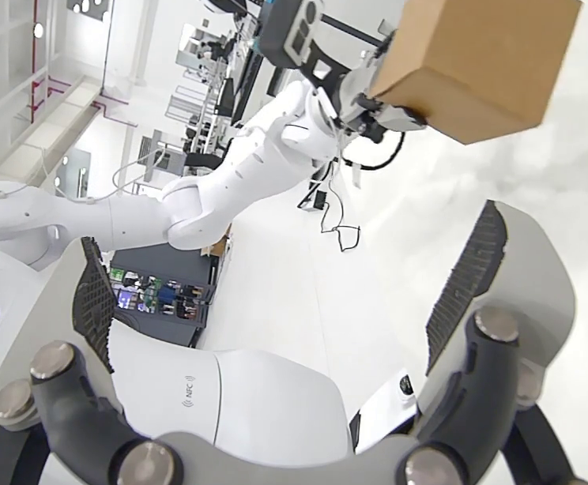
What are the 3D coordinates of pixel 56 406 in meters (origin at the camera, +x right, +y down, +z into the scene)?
(-0.044, 0.030, 0.071)

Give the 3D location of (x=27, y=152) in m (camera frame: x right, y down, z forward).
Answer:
(-4.207, -1.403, 5.837)

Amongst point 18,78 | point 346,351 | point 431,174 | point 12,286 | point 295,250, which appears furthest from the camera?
point 18,78

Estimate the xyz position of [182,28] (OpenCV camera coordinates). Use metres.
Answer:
(-1.766, -3.353, 5.698)

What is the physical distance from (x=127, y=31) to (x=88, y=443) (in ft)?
23.547

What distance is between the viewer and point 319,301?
7.437 feet

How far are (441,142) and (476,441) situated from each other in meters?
0.508

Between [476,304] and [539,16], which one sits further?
[539,16]

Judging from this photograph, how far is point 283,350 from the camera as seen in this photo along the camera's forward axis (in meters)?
2.558

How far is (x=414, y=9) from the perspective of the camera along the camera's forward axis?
0.237 m

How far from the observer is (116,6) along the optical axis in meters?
5.582

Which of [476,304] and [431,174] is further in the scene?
[431,174]

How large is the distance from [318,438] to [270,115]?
1.360 ft

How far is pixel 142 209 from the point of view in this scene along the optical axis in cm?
61.3

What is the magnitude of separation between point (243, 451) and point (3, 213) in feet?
1.486

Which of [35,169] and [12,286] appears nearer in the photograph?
[12,286]

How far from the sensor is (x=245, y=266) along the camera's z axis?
4.060 meters

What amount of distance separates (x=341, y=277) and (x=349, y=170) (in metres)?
1.380

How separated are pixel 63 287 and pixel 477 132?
10.01 inches

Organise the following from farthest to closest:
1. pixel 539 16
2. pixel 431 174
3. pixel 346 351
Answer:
pixel 346 351 > pixel 431 174 > pixel 539 16

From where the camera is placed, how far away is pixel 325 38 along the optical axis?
893mm

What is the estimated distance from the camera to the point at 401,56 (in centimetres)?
23.5

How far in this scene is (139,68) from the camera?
6.140 meters
